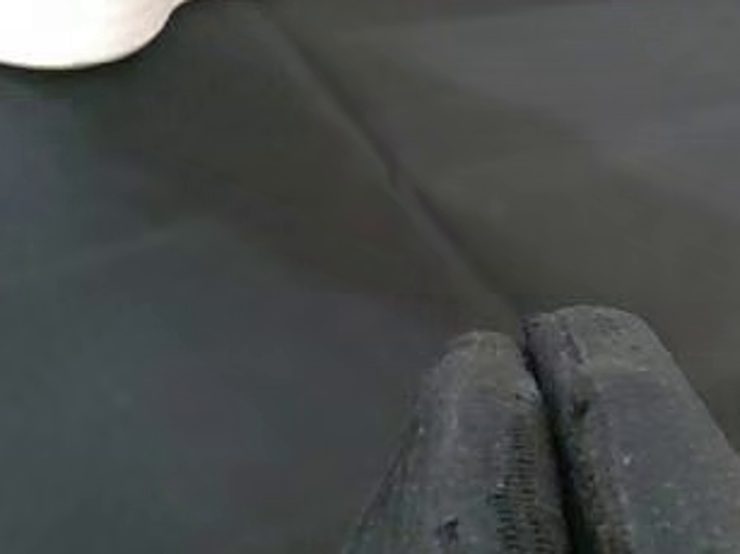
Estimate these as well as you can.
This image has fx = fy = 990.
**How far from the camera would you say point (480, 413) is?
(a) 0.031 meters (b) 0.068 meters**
b

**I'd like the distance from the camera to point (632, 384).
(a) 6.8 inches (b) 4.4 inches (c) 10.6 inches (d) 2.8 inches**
d

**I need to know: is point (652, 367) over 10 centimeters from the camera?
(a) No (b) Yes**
a

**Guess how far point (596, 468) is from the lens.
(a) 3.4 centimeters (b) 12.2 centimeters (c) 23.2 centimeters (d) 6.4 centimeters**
d

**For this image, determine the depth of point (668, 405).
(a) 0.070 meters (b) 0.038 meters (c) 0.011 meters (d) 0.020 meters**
a

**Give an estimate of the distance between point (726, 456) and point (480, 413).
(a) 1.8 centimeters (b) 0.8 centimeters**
a

